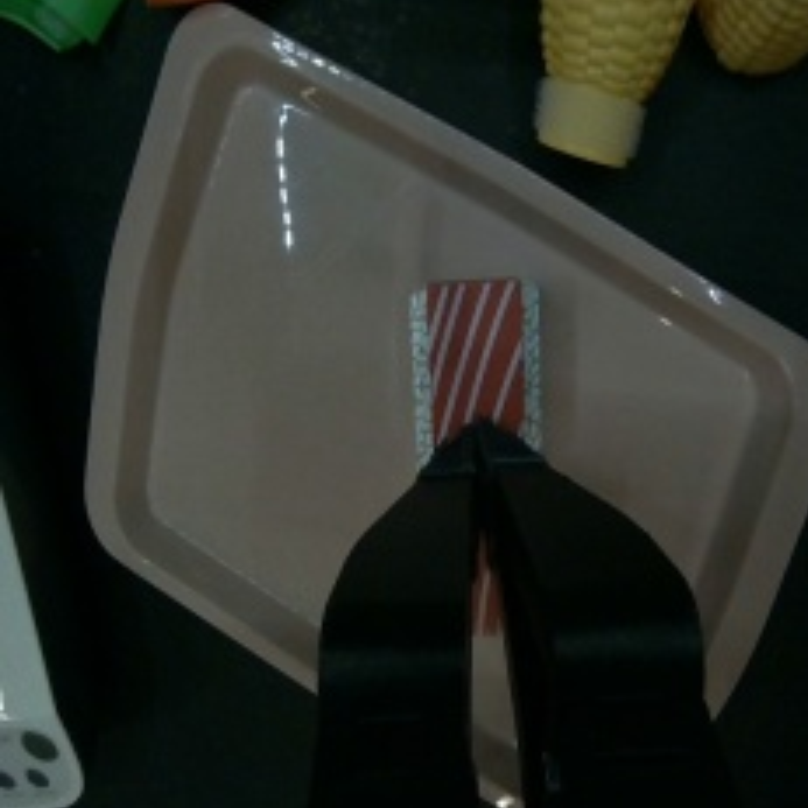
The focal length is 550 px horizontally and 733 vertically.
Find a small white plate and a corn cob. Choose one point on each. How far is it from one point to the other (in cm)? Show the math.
Small white plate: at (285, 211), depth ≈ 17.3 cm
Corn cob: at (613, 12), depth ≈ 12.3 cm
Gap across the image ≈ 9.1 cm
Depth gap = 17.3 - 12.3 = 5.0 cm
Straight-line distance = √(gap across the image² + depth gap²) = √(9.1² + 5.0²) = 10.4 cm
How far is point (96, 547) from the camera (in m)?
0.208
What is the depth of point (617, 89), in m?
0.131
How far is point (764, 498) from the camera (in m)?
0.158
